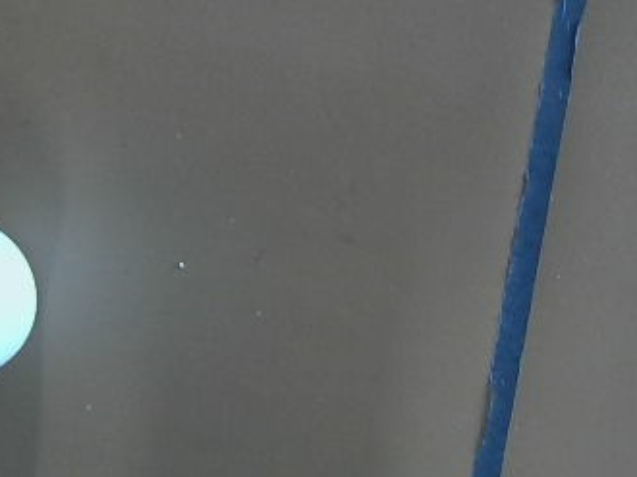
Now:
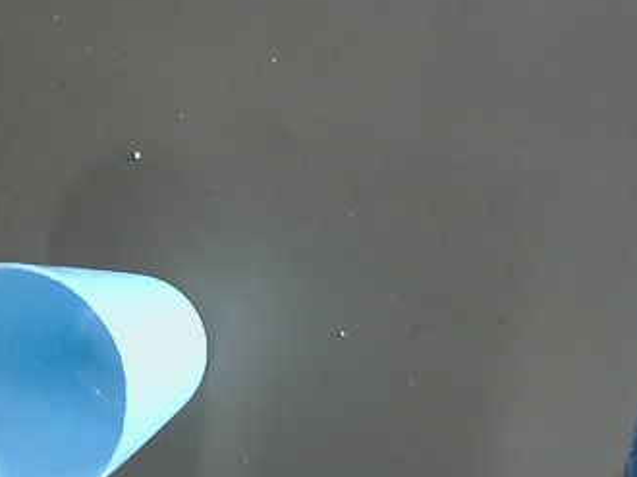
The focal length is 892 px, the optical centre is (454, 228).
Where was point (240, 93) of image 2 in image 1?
[48, 11]
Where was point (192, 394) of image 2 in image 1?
[23, 341]
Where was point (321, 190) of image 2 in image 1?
[145, 111]
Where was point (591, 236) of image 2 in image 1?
[436, 142]
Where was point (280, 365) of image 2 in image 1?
[117, 303]
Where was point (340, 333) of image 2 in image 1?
[179, 264]
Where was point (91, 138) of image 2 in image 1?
out of view
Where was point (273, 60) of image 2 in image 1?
out of view
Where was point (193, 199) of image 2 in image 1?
[8, 131]
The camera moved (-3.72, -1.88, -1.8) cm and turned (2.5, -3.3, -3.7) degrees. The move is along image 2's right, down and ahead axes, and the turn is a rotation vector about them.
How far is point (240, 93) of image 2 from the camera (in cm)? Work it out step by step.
Same point in image 1: (48, 11)
Lens distortion: small
Corrected for the turn = (48, 11) rotated by (-2.5, 3.3, 3.7) degrees = (125, 33)
Disparity in x = 125 - 240 = -115 px
Pixels from centre = 125 - 454 = -329 px
Depth = (focal length × move right - pixels from centre × move ahead) / disparity = (892 × (-3.72) - (-329) × (-1.8)) / (-115) = (-3318.24 - 592.2) / (-115) = -3910.44 / (-115) = 34.0 cm
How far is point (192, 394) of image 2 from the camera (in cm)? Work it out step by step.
Same point in image 1: (23, 341)
Lens distortion: small
Corrected for the turn = (23, 341) rotated by (-2.5, 3.3, 3.7) degrees = (75, 351)
Disparity in x = 75 - 192 = -117 px
Pixels from centre = 75 - 454 = -379 px
Depth = (focal length × move right - pixels from centre × move ahead) / disparity = (892 × (-3.72) - (-379) × (-1.8)) / (-117) = (-3318.24 - 682.2) / (-117) = -4000.44 / (-117) = 34.2 cm
